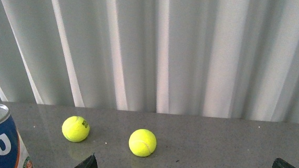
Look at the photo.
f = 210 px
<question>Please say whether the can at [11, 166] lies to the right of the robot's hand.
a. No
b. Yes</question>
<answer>a. No</answer>
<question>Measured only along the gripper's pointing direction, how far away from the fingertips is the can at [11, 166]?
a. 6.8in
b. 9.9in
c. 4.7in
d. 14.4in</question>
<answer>c. 4.7in</answer>
